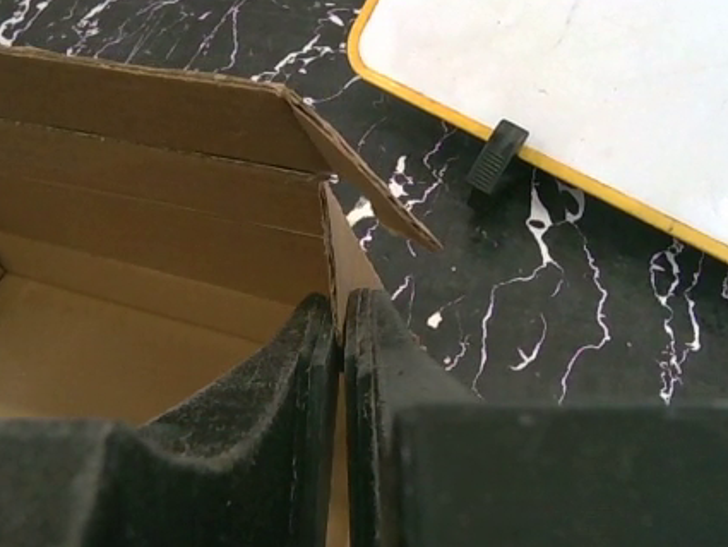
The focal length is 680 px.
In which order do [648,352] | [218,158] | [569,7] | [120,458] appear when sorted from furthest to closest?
[569,7] → [648,352] → [218,158] → [120,458]

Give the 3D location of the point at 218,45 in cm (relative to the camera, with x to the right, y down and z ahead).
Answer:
(-8.5, -13.3, 38.8)

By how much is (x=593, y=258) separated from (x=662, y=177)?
0.044 m

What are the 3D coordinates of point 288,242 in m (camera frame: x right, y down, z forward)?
(-0.021, -0.009, 0.191)

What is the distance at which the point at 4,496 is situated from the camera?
35 millimetres

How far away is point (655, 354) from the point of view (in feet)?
0.842

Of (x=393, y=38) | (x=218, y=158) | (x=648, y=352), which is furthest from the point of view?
(x=393, y=38)

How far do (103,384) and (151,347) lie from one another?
0.023 meters

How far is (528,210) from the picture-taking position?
300 millimetres

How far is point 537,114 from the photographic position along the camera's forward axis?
0.282 metres

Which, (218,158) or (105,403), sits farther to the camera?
(105,403)

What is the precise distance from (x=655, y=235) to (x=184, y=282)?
0.196m

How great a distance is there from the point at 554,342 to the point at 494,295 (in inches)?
1.20

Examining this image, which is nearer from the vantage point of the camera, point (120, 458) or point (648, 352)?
point (120, 458)

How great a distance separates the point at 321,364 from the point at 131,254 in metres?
0.160

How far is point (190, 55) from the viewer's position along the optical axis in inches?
15.17

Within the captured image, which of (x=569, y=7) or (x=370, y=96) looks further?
(x=370, y=96)

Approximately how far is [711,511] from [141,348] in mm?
268

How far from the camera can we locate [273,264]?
21.2cm

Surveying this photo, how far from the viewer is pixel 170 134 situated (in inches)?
6.09

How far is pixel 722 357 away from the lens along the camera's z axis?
253 millimetres

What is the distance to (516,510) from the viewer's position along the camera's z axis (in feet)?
0.113

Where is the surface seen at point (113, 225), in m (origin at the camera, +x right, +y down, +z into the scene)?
(-0.082, -0.016, 0.221)
